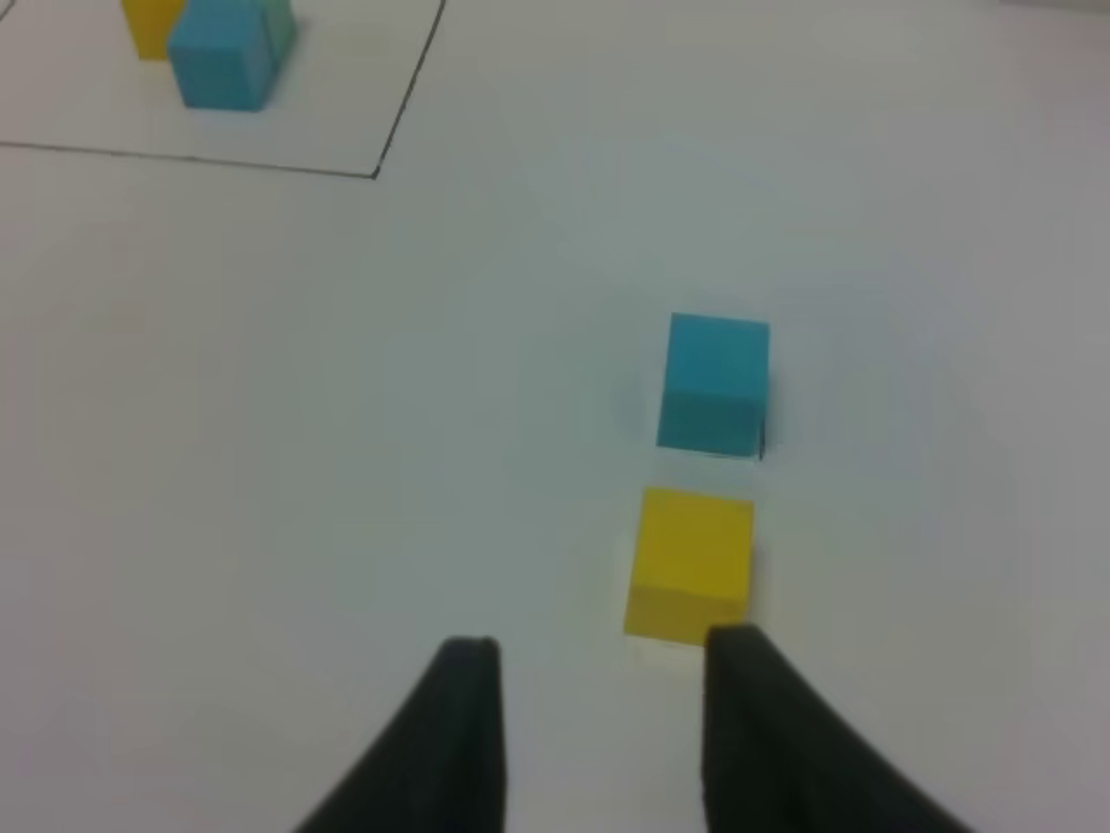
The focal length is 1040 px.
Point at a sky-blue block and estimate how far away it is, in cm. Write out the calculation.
Pixel: (718, 356)
Edges: (708, 451), (724, 320)
Apparent span = √((724 - 708)² + (451 - 320)²) = 132 px
Physical span ≈ 5.4 cm
Distance from the camera = focal length · physical span / apparent span = 1040 · 5.4 / 132 = 42.5 cm
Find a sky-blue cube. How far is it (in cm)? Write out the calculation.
Pixel: (221, 56)
Edges: (170, 55), (271, 55)
Apparent span = 271 - 170 = 101 px
Physical span ≈ 5.4 cm
Distance from the camera = focal length · physical span / apparent span = 1040 · 5.4 / 101 = 55.6 cm
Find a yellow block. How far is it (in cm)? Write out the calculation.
Pixel: (691, 573)
Edges: (681, 640), (703, 496)
Apparent span = √((703 - 681)² + (640 - 496)²) = 146 px
Physical span ≈ 5.2 cm
Distance from the camera = focal length · physical span / apparent span = 1040 · 5.2 / 146 = 37.0 cm
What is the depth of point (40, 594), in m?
0.40
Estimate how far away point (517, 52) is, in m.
0.63
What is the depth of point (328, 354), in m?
0.48
